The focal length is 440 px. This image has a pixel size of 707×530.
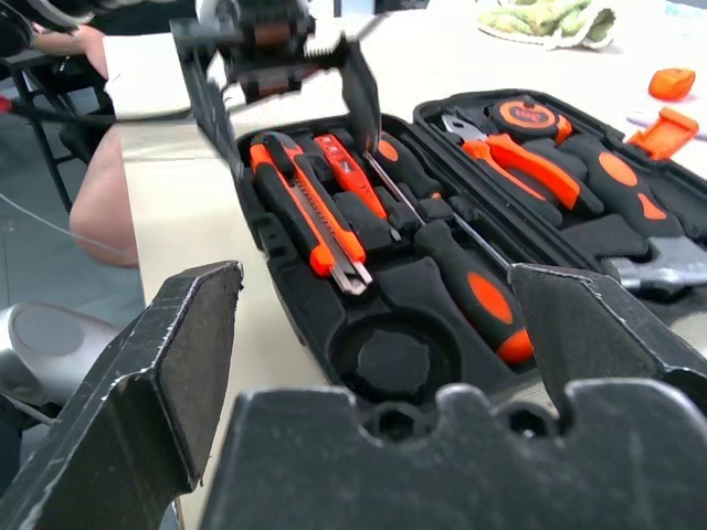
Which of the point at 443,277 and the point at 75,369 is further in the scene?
the point at 75,369

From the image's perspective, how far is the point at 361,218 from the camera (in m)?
0.258

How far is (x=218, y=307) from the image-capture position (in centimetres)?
8.6

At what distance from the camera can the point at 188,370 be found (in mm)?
67

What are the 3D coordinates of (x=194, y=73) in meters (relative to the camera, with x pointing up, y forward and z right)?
(0.097, 0.223, -0.078)

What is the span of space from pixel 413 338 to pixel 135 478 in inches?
6.07

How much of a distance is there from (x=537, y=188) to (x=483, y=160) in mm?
40

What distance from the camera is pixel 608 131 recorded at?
33.1cm

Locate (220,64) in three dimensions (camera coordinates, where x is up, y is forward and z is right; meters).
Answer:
(0.113, 0.247, -0.072)

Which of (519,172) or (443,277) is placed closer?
(443,277)

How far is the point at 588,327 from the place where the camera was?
0.072 meters

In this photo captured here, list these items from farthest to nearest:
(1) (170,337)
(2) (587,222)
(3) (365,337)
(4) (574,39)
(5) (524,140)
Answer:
(4) (574,39)
(5) (524,140)
(2) (587,222)
(3) (365,337)
(1) (170,337)

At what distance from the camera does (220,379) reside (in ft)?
0.271

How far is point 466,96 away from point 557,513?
382mm

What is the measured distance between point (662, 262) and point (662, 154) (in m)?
0.124

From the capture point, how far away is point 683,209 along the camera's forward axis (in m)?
0.262

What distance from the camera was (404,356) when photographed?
0.193 m

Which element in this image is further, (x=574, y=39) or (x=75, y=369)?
(x=574, y=39)

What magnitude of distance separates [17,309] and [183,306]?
1.238ft

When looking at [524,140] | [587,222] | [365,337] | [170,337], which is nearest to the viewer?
[170,337]

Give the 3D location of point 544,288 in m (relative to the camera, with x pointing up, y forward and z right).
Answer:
(-0.005, 0.086, 0.039)

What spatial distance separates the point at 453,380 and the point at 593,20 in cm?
56.3

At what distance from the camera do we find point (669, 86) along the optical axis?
1.412 ft
